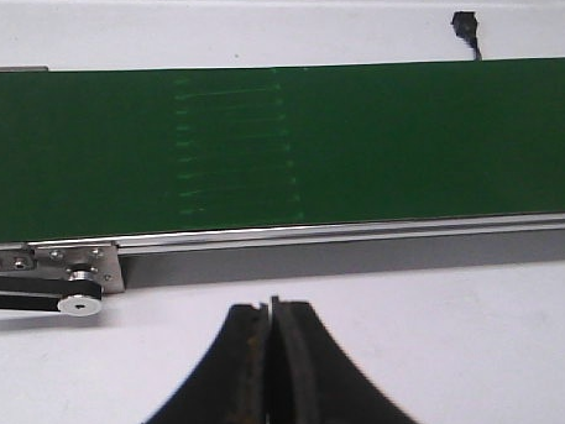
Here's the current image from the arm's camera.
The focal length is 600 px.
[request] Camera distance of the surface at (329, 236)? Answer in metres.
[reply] 0.40 metres
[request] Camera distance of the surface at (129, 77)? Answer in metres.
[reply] 0.45 metres
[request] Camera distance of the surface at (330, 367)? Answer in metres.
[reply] 0.09 metres
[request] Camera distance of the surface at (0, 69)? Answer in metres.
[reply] 0.44 metres
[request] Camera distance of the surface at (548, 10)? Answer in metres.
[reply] 0.65 metres
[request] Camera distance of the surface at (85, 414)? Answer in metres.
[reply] 0.38 metres
